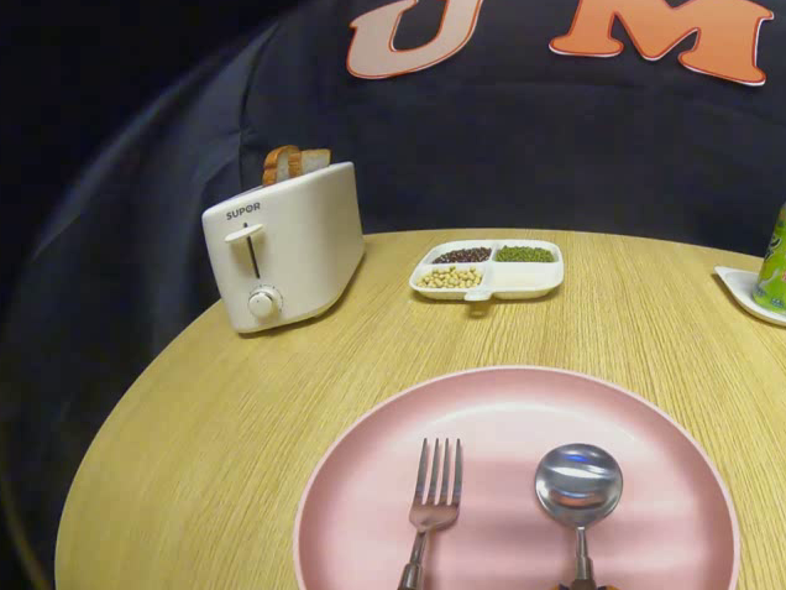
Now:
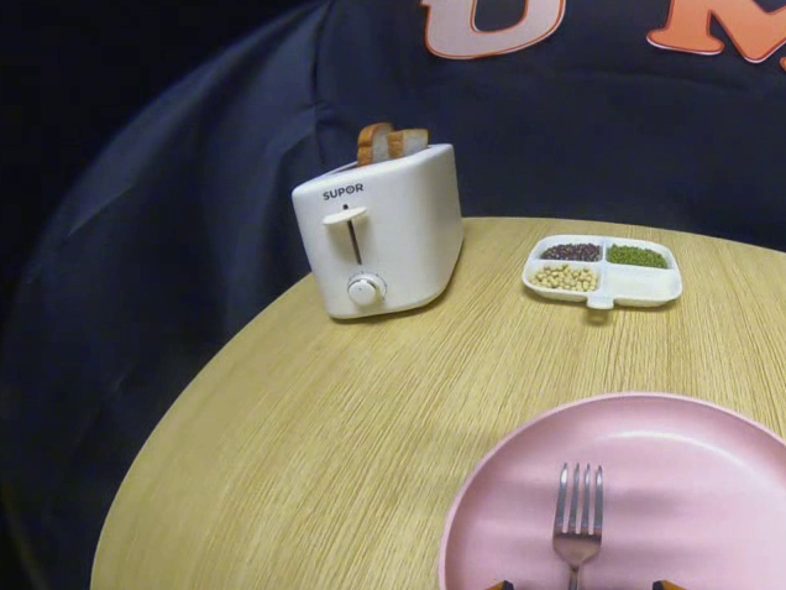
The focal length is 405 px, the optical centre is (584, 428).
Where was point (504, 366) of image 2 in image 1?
[383, 361]
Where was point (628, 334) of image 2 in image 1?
[506, 324]
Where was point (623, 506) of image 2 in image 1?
[483, 476]
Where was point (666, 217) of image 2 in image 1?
[568, 220]
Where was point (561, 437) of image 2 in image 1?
[421, 414]
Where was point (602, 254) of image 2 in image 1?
[491, 255]
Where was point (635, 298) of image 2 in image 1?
[515, 290]
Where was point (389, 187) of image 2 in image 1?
[285, 204]
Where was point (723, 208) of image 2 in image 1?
[619, 207]
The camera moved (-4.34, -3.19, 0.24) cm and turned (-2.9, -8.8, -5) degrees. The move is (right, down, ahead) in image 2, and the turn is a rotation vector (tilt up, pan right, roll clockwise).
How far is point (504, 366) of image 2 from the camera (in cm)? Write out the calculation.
In image 1: (383, 361)
Lens distortion: too large to triangulate
Depth by eye ≈ 29.0 cm
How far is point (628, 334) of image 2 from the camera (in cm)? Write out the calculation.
In image 1: (506, 324)
Lens distortion: too large to triangulate
Depth by eye ≈ 32.4 cm
